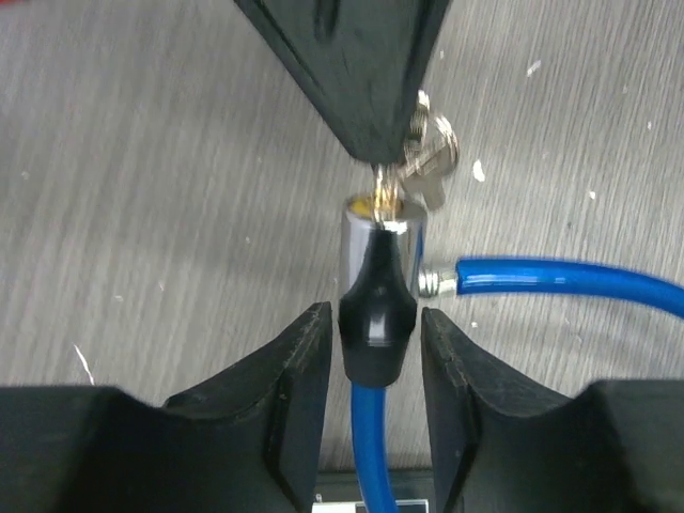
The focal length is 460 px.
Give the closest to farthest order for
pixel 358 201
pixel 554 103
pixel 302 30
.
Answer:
pixel 302 30, pixel 358 201, pixel 554 103

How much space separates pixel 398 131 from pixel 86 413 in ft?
0.31

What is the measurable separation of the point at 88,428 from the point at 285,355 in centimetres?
6.7

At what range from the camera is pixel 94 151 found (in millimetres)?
271

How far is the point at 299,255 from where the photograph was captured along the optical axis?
0.838ft

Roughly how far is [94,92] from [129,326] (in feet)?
0.44

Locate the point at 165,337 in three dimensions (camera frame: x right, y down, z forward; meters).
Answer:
(-0.096, 0.044, 0.262)

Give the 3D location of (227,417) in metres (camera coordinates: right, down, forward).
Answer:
(-0.014, 0.020, 0.057)

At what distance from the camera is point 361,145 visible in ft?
0.38

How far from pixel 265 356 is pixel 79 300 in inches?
8.32

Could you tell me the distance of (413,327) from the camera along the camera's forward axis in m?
0.13

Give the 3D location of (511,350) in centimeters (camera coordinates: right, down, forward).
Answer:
(9.1, 5.0, 24.0)

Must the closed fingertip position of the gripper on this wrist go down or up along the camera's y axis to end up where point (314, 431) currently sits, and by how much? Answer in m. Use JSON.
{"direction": "down", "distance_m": 0.026}

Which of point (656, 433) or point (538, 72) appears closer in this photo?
point (656, 433)

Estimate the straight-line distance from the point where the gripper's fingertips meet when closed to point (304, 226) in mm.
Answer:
116

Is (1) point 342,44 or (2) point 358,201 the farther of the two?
(2) point 358,201

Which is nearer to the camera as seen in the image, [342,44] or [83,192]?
[342,44]

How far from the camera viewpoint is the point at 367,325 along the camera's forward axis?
12.9 centimetres

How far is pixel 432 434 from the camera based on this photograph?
118 mm

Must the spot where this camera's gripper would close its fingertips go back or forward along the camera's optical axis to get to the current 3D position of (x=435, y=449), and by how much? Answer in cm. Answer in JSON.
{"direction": "back", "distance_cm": 3.8}

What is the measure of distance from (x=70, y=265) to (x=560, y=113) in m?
0.28

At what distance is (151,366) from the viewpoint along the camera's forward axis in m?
0.26

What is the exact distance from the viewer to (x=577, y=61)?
0.24 m

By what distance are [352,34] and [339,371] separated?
18.7 centimetres

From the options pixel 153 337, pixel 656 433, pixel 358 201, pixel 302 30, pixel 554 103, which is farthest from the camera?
pixel 153 337

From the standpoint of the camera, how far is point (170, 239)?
0.26m

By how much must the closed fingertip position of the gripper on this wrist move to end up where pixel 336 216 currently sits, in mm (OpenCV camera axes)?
(-13, -41, 105)
